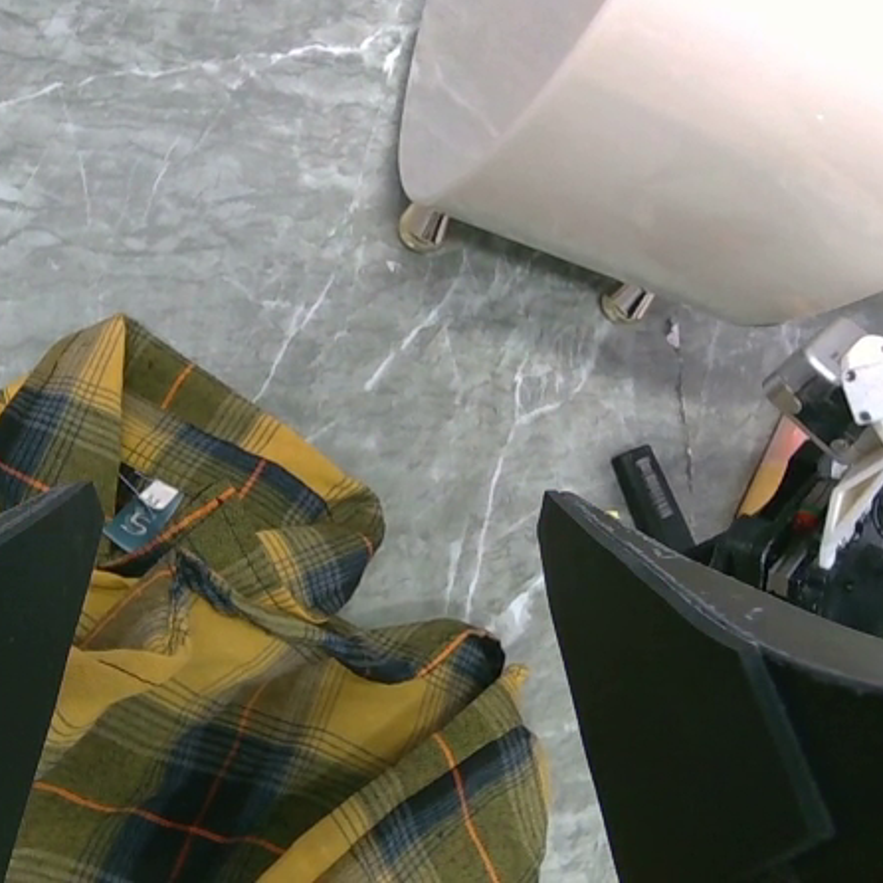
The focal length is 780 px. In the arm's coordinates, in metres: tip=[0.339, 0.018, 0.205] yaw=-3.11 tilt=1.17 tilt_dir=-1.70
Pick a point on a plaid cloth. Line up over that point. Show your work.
Plaid cloth: at (242, 735)
Spot straight below the gripper: (207, 553)
Gap right in the picture ≈ 0.027 m
Gap up in the picture ≈ -0.065 m
Picture right, in the arm's axes = (cos(yaw), sin(yaw)) = (cos(-3.11), sin(-3.11)) = (-1.000, -0.032)
Picture up, in the arm's axes = (-sin(yaw), cos(yaw)) = (0.032, -1.000)
Move = gap right × picture right + gap up × picture up = 0.027 × (-1.000, -0.032) + (-0.065) × (0.032, -1.000) = (-0.029, 0.064) m
New position = tip + move = (0.339, 0.018) + (-0.029, 0.064) = (0.310, 0.082) m
Length of the move = √((-0.029)² + 0.064²) = 0.070 m
Lined up already (within 0.02 m)? 0.070 ≥ 0.02, so no
